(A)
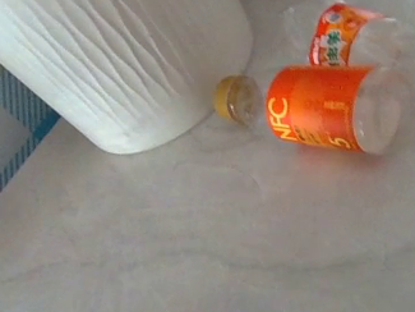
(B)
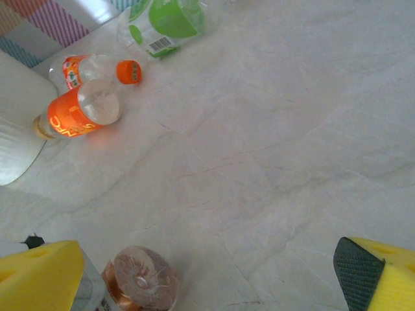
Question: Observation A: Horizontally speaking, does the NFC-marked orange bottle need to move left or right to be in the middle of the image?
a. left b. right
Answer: a

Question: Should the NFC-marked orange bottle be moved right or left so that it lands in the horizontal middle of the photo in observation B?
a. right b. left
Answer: a

